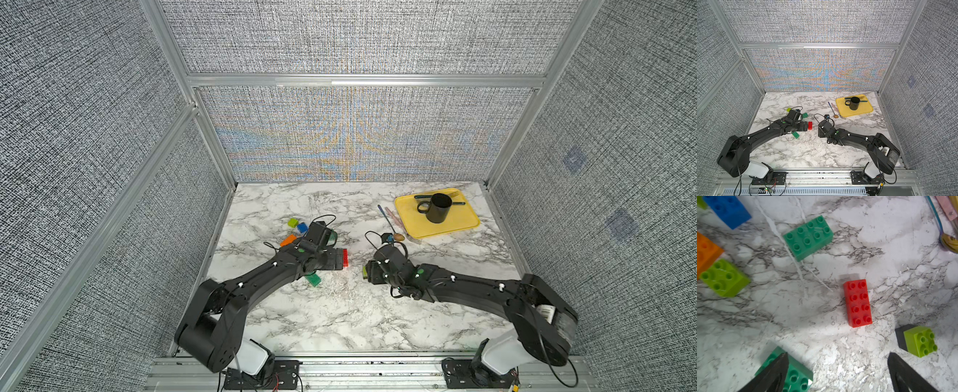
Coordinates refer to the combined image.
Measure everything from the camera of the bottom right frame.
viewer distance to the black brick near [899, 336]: 17 cm
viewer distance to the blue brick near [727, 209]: 14 cm
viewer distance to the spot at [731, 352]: 15 cm
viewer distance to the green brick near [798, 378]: 13 cm
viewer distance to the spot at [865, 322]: 15 cm
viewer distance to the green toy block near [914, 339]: 14 cm
